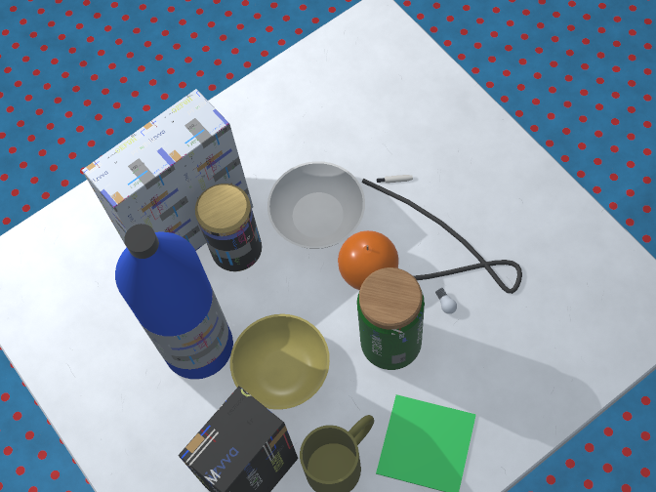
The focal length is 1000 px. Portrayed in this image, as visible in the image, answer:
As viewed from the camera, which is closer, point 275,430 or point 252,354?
point 275,430

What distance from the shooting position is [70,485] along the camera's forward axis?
6.955 feet

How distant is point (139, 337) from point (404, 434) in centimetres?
35.1

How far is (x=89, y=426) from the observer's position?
1.21m

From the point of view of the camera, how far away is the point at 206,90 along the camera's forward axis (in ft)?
8.27

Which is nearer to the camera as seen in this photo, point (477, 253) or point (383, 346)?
point (383, 346)

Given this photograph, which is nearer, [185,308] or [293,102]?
[185,308]

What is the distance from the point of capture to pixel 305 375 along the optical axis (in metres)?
1.22

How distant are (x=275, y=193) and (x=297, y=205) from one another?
0.04 m

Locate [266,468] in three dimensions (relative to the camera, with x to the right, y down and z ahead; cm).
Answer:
(-6.6, 24.0, 108.2)

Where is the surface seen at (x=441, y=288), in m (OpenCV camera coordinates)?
(0.141, 0.053, 1.241)

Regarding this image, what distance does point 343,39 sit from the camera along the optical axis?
1425 millimetres

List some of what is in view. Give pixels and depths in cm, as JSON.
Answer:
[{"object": "bowl", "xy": [315, 205], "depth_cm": 131.1}, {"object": "bulb", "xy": [446, 302], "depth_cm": 122.8}, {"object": "box", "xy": [168, 170], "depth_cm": 111.5}]

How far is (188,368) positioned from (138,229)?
273 mm

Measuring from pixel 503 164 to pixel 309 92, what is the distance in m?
0.29

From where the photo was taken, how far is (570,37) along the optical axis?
2.52m

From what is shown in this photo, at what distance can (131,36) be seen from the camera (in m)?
2.60

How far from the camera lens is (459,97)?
54.05 inches
